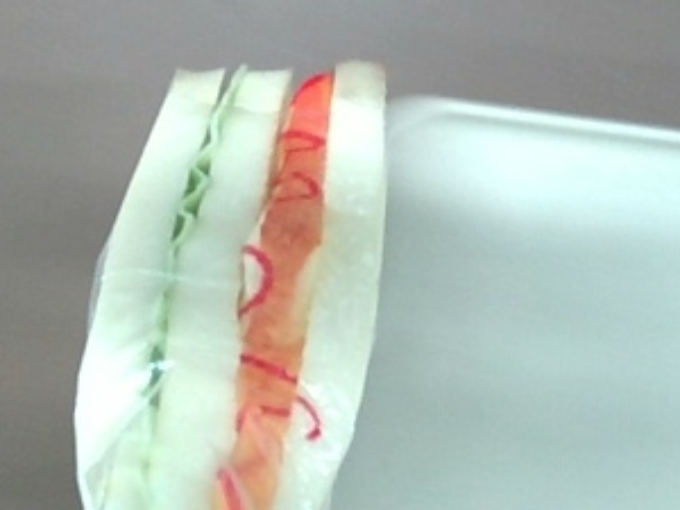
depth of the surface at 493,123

28.0 cm

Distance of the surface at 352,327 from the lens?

14.4 cm

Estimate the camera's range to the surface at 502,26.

27.6 cm

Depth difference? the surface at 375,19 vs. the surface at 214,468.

15.0 cm

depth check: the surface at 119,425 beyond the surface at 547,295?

no

